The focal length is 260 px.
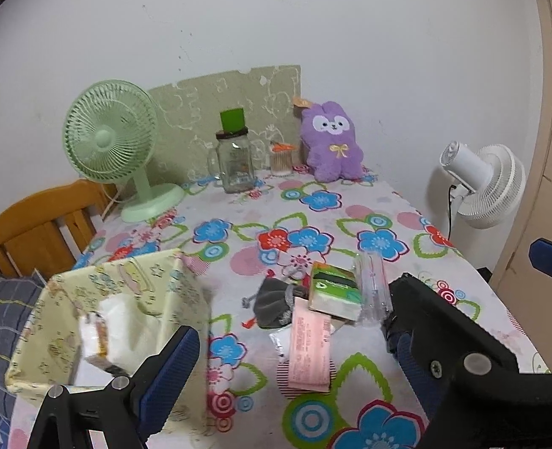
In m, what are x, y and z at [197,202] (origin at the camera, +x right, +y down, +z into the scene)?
(-0.179, -0.053, 0.576)

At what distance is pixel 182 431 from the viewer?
0.518 feet

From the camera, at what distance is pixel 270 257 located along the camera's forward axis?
0.376 m

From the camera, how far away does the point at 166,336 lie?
0.159 meters

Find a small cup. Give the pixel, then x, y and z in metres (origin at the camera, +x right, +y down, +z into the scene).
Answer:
[282, 162], at (0.014, -0.154, 0.633)

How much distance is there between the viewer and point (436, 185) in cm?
79.9

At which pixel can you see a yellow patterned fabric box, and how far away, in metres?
(176,283), 0.208 metres

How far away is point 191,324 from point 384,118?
721 millimetres

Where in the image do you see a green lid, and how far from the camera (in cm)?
(233, 120), 51.7 cm

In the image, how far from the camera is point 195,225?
19.02 inches

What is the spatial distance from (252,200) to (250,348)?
349mm

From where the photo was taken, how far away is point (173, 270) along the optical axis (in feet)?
0.719

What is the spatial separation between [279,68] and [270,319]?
596mm

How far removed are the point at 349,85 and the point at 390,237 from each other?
1.522ft

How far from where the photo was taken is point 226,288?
33.0cm

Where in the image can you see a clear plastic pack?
(373, 287)

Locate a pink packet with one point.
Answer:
(309, 350)

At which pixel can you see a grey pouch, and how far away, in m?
(273, 304), 0.260 m

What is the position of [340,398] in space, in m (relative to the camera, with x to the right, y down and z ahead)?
(0.055, 0.154, 0.189)

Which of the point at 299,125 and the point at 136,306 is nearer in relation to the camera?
the point at 136,306

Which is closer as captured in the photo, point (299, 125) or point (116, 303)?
point (116, 303)

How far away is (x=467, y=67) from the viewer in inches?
22.37
